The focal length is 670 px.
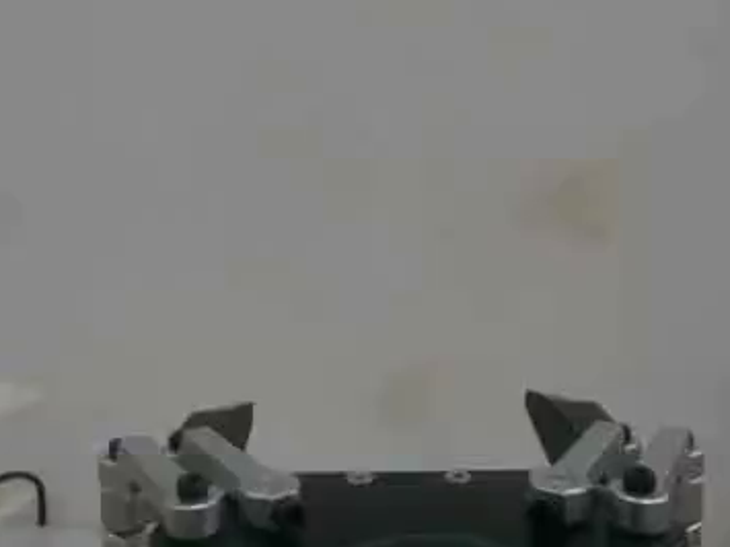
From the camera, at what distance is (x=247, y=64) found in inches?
24.76

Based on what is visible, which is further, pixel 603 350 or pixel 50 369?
pixel 50 369

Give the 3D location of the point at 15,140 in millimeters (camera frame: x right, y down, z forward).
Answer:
(-349, -132, 659)

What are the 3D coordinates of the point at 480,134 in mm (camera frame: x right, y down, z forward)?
(104, -126, 606)

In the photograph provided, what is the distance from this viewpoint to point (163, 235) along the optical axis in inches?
25.36

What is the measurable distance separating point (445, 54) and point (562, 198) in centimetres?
16.8

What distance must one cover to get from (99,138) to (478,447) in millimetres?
465

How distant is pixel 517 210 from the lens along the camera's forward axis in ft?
1.984

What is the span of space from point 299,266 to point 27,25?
366 mm

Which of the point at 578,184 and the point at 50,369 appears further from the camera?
the point at 50,369

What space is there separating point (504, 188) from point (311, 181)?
0.583 feet

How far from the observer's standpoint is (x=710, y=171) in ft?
1.915

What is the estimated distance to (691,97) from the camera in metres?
0.584

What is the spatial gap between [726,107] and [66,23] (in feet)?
2.049

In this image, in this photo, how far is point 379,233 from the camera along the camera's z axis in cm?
62.0

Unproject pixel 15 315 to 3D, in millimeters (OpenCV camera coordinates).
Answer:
(-347, 42, 662)

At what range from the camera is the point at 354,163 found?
2.035ft

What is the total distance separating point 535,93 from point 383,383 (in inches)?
11.71

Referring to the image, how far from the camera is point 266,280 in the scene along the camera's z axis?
24.96 inches

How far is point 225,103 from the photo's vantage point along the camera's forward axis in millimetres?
633
